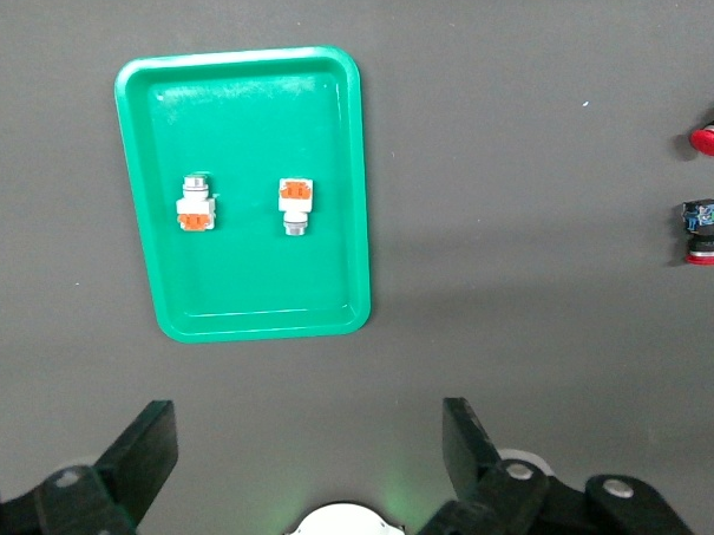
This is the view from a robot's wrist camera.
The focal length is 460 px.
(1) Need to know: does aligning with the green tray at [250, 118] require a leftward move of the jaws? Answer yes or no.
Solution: yes
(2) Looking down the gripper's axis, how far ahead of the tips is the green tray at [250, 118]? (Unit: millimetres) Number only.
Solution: 374
